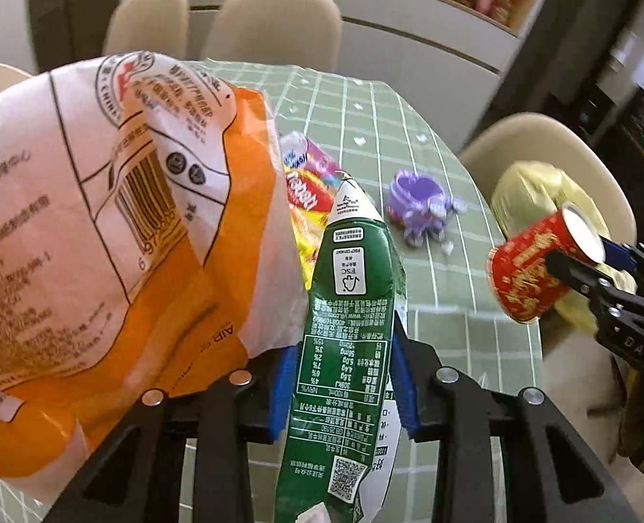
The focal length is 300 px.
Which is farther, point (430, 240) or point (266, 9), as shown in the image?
point (266, 9)

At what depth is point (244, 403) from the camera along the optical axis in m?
0.070

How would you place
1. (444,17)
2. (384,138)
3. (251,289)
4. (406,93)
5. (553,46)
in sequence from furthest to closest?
(553,46) > (406,93) > (444,17) > (384,138) > (251,289)

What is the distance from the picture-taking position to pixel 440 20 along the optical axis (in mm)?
737

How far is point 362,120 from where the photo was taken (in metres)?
0.390

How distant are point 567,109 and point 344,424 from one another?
216.1cm

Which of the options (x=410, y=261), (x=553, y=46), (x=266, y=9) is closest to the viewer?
(x=410, y=261)

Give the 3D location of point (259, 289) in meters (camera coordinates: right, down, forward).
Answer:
(-0.020, 0.009, 0.091)

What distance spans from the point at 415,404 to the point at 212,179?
0.082 meters

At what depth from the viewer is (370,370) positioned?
0.310 ft

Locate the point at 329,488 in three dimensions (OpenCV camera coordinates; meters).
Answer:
(0.001, 0.080, 0.081)

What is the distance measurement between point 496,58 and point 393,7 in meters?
0.455

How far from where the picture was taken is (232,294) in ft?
0.287

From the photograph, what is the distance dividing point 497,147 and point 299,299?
52.0cm

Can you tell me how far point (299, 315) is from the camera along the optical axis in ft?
0.343

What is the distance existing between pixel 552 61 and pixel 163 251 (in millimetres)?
3201

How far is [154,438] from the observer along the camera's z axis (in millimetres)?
52

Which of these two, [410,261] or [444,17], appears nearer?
[410,261]

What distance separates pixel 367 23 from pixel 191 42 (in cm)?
63.7

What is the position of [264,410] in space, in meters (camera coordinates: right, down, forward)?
(-0.015, 0.038, 0.068)

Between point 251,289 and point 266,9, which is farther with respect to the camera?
point 266,9

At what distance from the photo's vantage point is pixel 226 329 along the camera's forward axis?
0.305 feet

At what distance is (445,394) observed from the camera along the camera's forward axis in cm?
6.8
